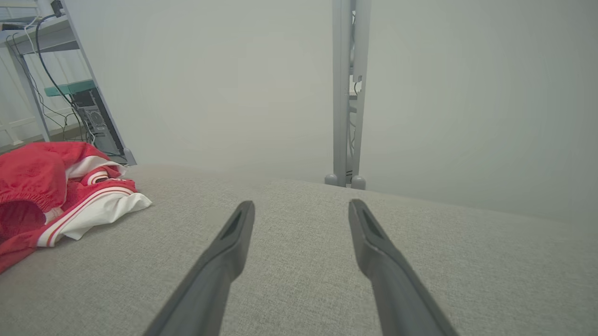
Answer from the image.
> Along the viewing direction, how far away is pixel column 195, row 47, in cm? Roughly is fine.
Around 69 cm.
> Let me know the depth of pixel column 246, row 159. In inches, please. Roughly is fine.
Around 32 in.
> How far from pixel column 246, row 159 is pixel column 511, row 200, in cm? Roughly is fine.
Around 74 cm.
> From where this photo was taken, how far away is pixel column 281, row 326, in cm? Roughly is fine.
Around 18 cm.
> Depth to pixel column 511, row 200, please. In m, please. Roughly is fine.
Around 0.52 m.
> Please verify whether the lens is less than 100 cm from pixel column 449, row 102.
Yes.
